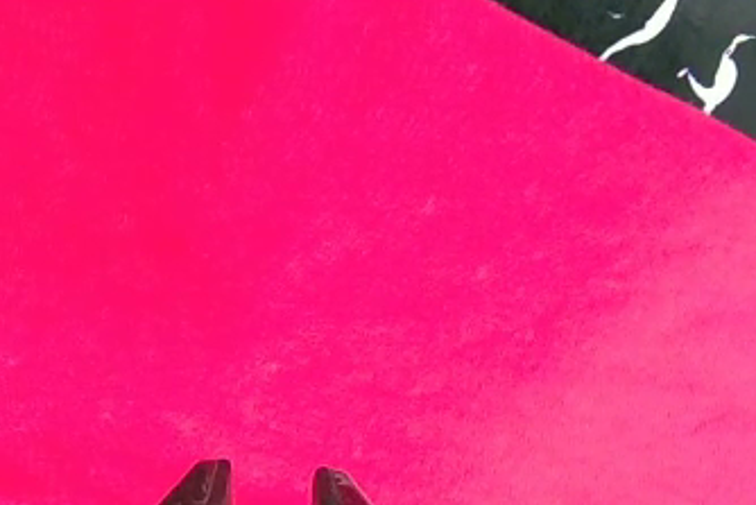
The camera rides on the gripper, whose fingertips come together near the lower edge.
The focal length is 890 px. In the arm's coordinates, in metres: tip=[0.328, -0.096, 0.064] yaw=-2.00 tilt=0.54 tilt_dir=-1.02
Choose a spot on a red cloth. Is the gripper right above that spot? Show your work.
Red cloth: at (152, 177)
Going straight down, the gripper lands at: (202, 370)
Gap right in the image ≈ -0.009 m
Gap up in the image ≈ 0.042 m
Image right, in the arm's axes = (cos(yaw), sin(yaw)) = (cos(-2.00), sin(-2.00)) = (-0.416, -0.909)
Image up, in the arm's axes = (-sin(yaw), cos(yaw)) = (0.909, -0.416)
Move = gap right · image right + gap up · image up = -0.009 · (-0.416, -0.909) + 0.042 · (0.909, -0.416) = (0.042, -0.009) m
New position = tip + move = (0.328, -0.096) + (0.042, -0.009) = (0.370, -0.105) m
Distance to move = √(0.042² + (-0.009)²) = 0.043 m
Lined up (within 0.02 m)? 0.043 ≥ 0.02, so no
